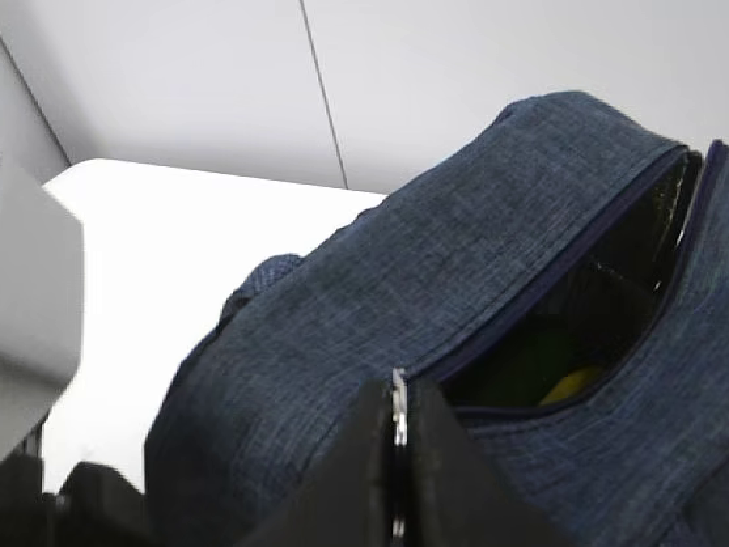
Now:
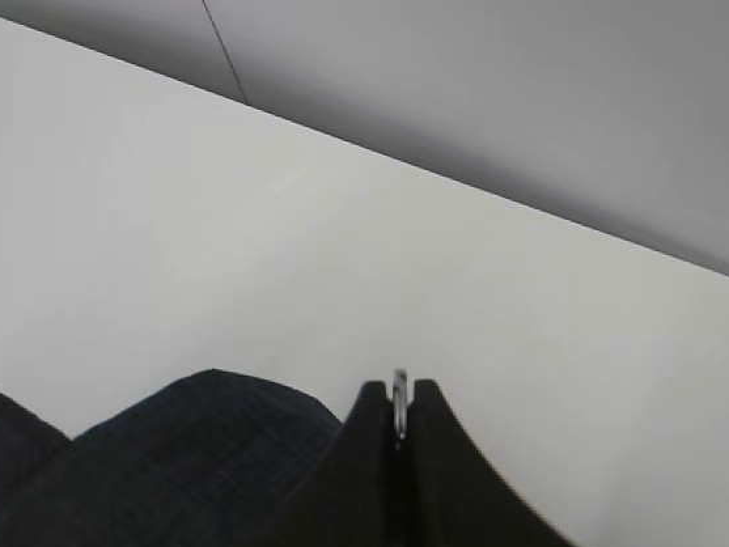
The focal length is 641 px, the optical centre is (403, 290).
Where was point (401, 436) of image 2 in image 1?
on the gripper
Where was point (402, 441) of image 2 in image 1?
on the gripper
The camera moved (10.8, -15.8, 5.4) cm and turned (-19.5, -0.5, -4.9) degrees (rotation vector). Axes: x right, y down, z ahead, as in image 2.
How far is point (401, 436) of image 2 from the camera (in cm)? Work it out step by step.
In image 1: it moves with the camera, so can't triangulate
Depth by eye ≈ 10.4 cm
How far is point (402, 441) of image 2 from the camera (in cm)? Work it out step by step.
In image 1: it moves with the camera, so can't triangulate
Depth by eye ≈ 10.5 cm
